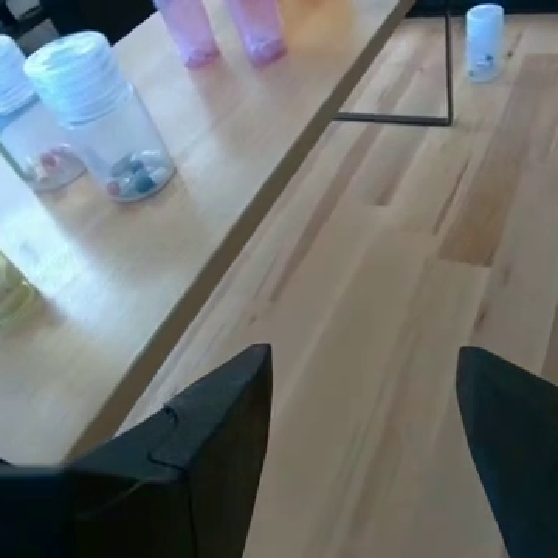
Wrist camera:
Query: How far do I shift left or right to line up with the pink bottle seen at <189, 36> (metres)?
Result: Maybe 0.090 metres to the left.
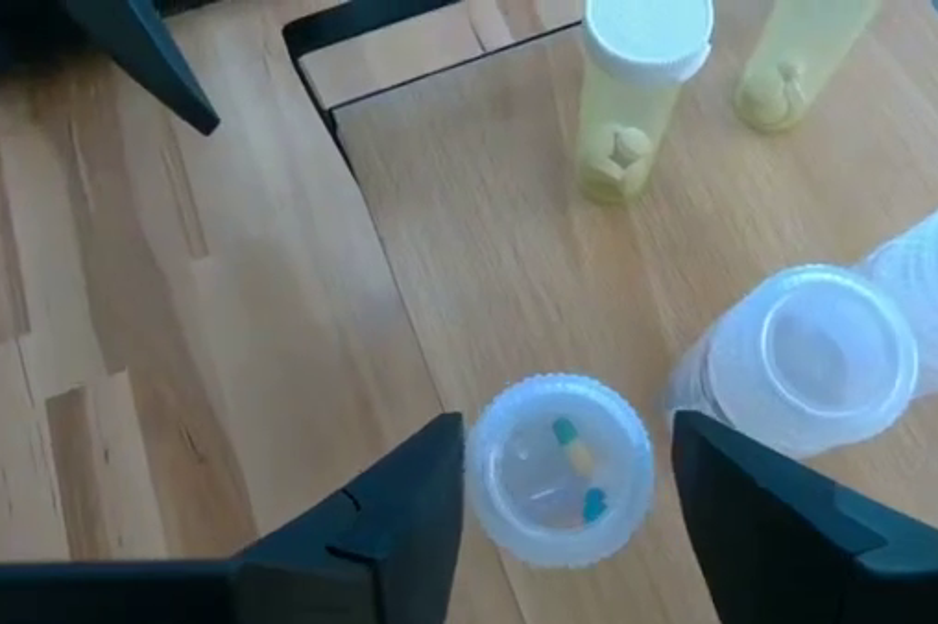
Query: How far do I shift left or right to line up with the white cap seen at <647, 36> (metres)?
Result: Maybe 0.015 metres to the right.
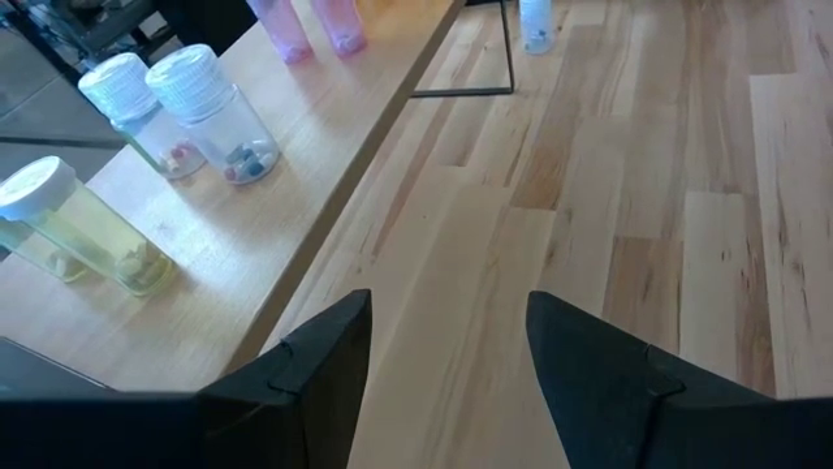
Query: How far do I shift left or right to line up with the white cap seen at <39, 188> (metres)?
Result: Maybe 0.142 metres to the left.
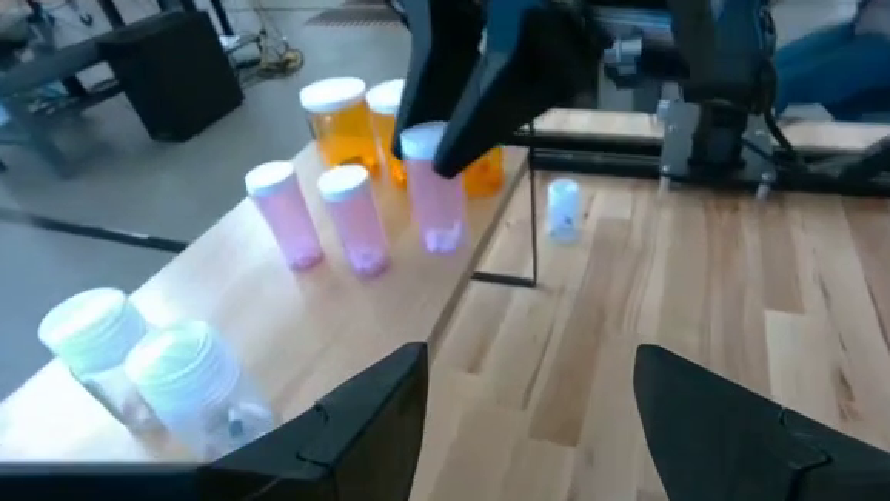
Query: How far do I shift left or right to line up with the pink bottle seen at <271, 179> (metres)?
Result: Maybe 0.133 metres to the left.
